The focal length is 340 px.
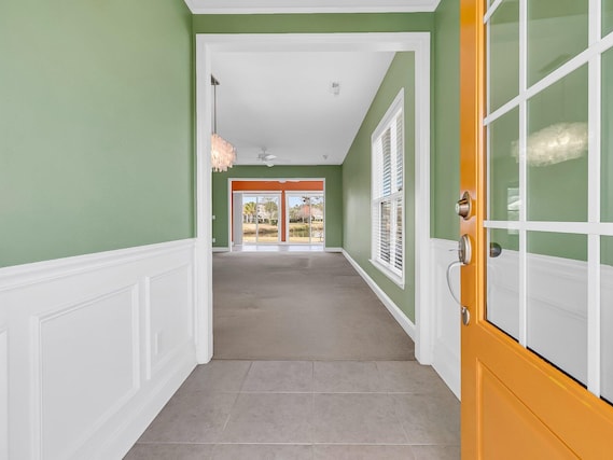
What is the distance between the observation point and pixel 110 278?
1.42m

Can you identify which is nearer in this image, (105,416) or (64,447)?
(64,447)

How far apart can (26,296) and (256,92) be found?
4.11m

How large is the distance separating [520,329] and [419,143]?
1.82 metres

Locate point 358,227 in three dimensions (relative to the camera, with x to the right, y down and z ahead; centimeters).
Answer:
(111, -5, 717)

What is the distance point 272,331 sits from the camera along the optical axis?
315cm

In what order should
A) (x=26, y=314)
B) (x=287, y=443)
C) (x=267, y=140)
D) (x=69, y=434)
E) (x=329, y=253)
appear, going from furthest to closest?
(x=329, y=253) > (x=267, y=140) > (x=287, y=443) > (x=69, y=434) > (x=26, y=314)

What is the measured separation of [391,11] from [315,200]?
37.7ft

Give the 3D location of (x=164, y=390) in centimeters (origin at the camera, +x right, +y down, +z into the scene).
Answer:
(-80, 91, 191)

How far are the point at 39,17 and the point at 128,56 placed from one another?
0.53 meters

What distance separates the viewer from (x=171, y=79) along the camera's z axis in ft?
6.81

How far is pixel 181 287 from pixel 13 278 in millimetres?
1246

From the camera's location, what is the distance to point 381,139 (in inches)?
184

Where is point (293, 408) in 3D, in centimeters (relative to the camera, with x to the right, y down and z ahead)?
(-7, 99, 186)

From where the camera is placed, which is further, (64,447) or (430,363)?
(430,363)

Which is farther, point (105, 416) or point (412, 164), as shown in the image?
point (412, 164)

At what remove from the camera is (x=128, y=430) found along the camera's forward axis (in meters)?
1.55

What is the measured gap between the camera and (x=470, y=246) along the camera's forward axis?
1053 millimetres

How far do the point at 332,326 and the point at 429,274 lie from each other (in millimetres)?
1222

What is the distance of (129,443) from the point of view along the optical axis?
155cm

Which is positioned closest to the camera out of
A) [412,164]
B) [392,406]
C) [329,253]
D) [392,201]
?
[392,406]

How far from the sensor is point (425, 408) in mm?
1857

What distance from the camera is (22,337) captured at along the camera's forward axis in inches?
39.3
